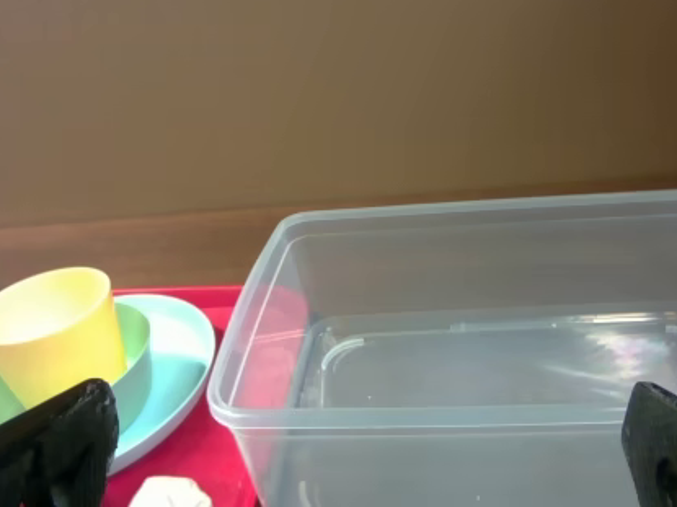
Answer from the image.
whats the distance gripper tips -> the plate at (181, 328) about 33.5 cm
